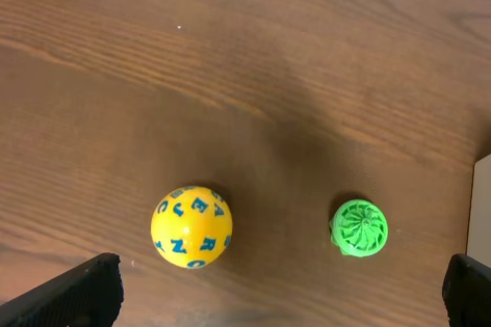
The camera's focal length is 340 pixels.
Fingertips: closer than 0.2 meters to the yellow lettered ball? Write 1 for yes and 0 for no.
1
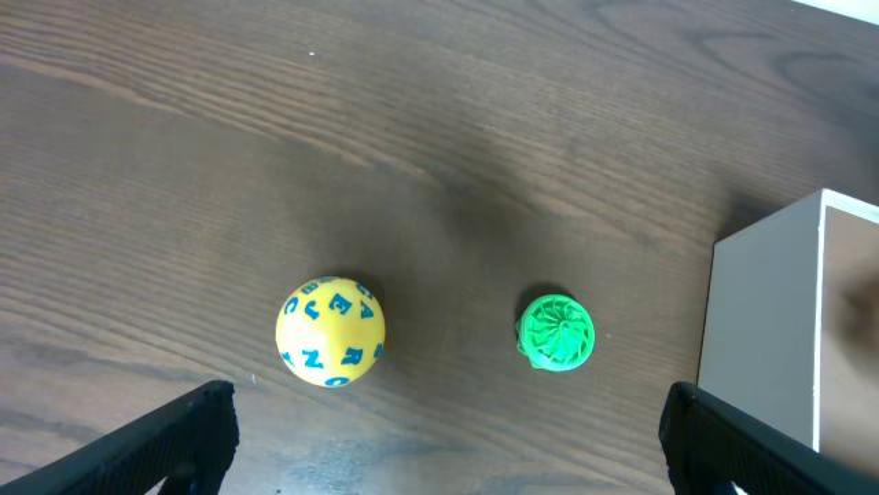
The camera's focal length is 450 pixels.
Fingertips: closer than 0.068 meters to the yellow lettered ball? Write 1 for yes and 0 for no.
0
